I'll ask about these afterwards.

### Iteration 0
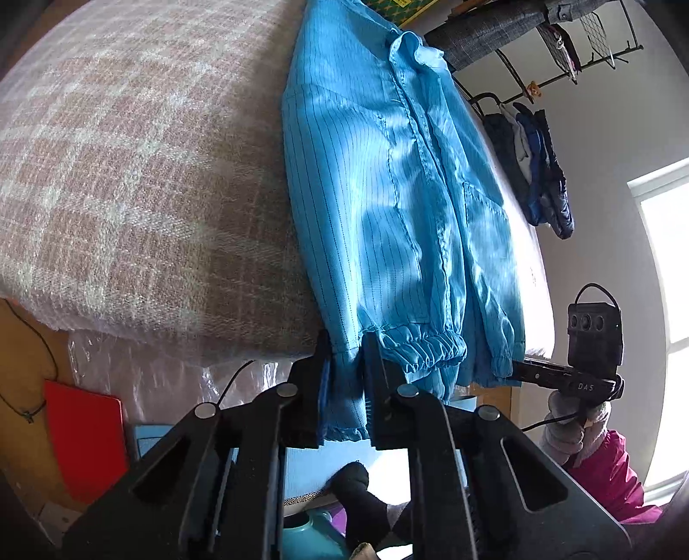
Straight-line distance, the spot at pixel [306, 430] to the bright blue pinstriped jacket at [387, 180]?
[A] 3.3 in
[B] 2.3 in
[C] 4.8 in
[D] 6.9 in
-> [D]
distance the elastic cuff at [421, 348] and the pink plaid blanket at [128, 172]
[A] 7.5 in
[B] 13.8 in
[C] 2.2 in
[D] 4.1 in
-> [A]
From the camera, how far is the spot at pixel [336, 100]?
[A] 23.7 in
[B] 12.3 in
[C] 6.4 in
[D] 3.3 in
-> [C]

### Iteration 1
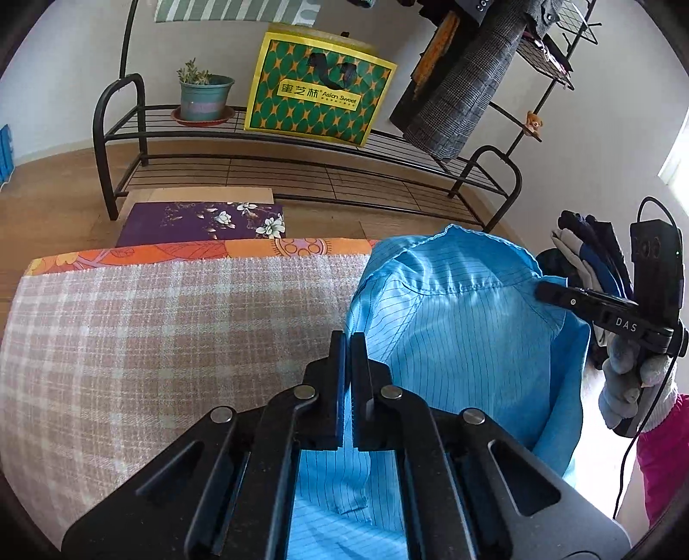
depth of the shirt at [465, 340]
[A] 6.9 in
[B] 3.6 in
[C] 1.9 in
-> [A]
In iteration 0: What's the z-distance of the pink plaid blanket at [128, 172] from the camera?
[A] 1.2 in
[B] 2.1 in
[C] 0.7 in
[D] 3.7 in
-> [D]
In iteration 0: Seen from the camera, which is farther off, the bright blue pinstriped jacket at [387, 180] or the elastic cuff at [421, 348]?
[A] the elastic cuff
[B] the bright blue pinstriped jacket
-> [B]
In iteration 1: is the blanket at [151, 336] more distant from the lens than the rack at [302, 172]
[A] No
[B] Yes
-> [A]
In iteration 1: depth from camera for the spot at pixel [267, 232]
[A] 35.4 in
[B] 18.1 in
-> [B]
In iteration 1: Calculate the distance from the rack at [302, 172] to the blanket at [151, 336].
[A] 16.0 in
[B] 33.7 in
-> [B]
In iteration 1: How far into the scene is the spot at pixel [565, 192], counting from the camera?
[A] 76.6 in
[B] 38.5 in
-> [B]
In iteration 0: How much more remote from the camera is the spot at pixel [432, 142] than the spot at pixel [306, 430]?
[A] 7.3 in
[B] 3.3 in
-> [A]
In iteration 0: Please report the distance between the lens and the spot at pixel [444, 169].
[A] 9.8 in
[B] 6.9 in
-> [A]
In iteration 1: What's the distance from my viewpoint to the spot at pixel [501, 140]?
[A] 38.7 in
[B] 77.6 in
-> [A]
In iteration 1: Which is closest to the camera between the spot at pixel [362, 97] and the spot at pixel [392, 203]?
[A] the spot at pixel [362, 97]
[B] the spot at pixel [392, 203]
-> [A]
